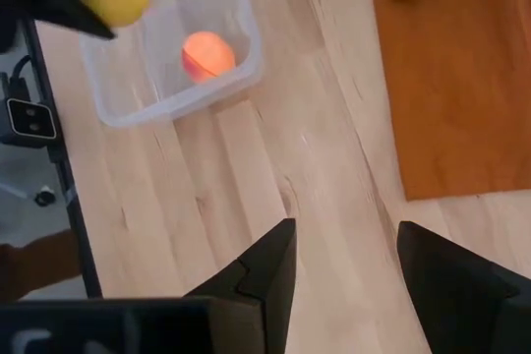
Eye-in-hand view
Question: how much sideways and how much vertical for the gripper to target the orange cloth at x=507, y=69
Roughly is fine.
Answer: 16 cm right, 5 cm up

Question: Give me the range from the camera to the orange cloth. Roughly is fine.
Answer: Around 28 cm

